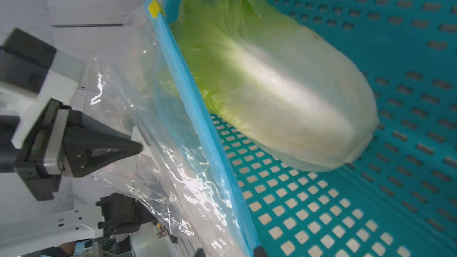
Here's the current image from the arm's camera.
Input: Looking at this frame, should the TCP go left to align with the teal basket at (400, 213)? (Y/N)
Output: N
Input: How far to go forward till I'm level with the teal basket at (400, 213)?
Output: 3.7 centimetres forward.
